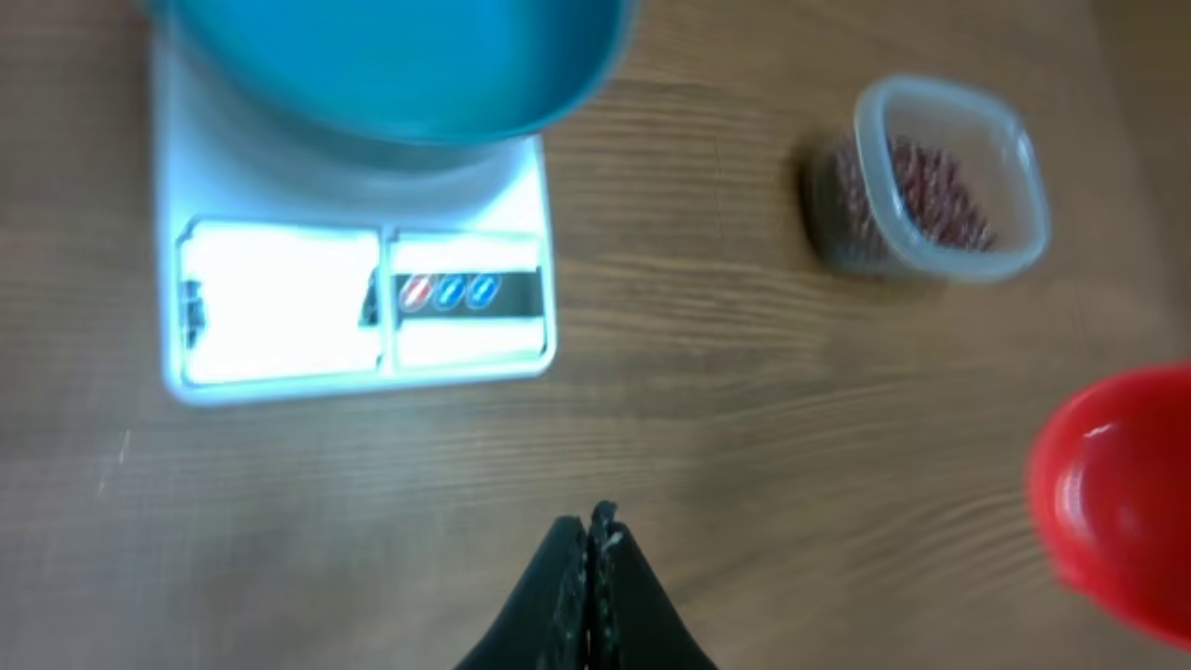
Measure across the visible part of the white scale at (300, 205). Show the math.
Actual size ≈ 15.2 cm
Opposite edges: (157, 220), (545, 202)
Size in the image = √((545 − 157)² + (220 − 202)²) = 388 px
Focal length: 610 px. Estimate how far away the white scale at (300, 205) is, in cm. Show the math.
Distance = focal length × actual size / size in the image = 610 × 15.2 / 388 = 23.9 cm
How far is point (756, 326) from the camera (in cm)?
36.0
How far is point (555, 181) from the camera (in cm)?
31.8
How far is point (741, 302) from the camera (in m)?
0.36
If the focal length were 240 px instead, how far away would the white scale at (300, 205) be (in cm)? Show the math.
Distance = focal length × actual size / size in the image = 240 × 15.2 / 388 = 9.4 cm
